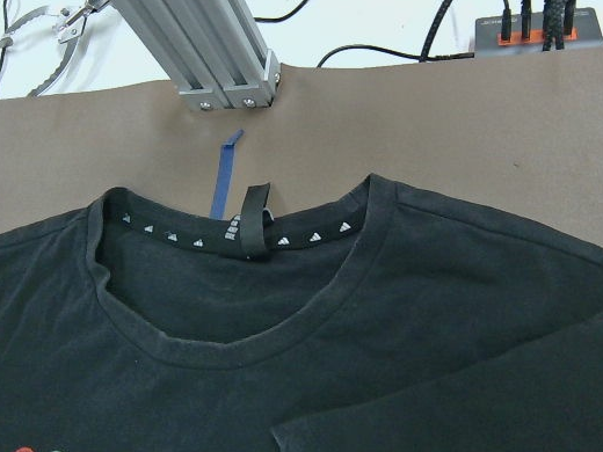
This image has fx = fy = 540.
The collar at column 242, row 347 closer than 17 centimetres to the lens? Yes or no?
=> no
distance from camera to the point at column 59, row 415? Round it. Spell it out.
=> thirty-three centimetres
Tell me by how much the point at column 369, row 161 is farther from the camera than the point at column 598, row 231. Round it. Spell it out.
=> five centimetres
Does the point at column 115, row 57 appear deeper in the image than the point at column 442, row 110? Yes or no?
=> yes
